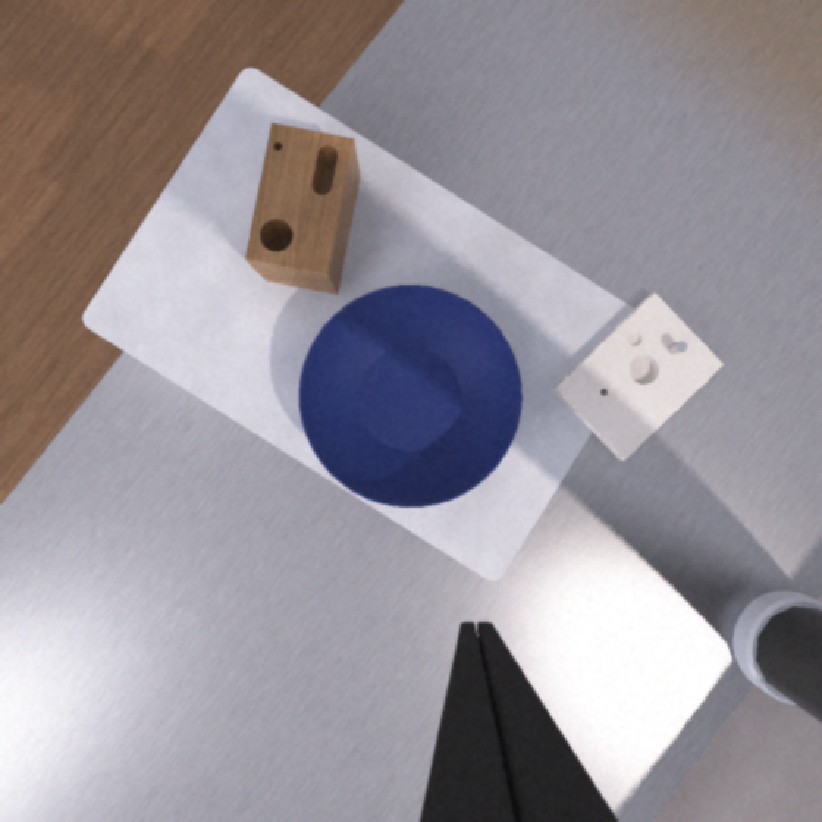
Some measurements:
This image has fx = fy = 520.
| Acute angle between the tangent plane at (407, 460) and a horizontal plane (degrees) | 35 |
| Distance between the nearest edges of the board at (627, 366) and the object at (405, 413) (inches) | 2.1 |
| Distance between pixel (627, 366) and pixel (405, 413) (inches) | 7.7 |
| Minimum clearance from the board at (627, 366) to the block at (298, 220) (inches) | 8.0 |
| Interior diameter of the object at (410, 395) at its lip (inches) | 6.6 |
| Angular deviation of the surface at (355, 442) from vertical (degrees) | 52 |
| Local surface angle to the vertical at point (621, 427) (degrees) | 90 |
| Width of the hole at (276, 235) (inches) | 1.0 |
